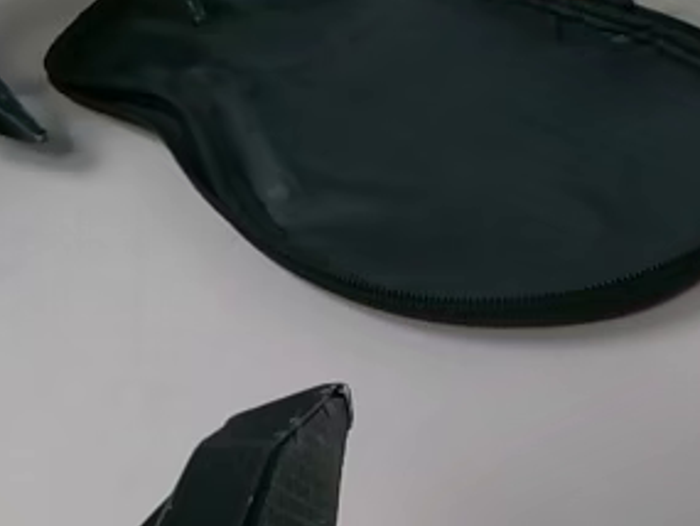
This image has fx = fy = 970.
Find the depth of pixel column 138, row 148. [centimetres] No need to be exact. around 34 centimetres
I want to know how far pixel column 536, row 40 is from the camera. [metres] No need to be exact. around 0.33 metres
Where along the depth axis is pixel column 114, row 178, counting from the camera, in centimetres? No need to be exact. around 33 centimetres
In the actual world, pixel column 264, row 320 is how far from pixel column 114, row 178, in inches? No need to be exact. around 4 inches
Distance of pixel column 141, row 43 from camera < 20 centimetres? nope
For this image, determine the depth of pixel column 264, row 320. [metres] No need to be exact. around 0.27 metres
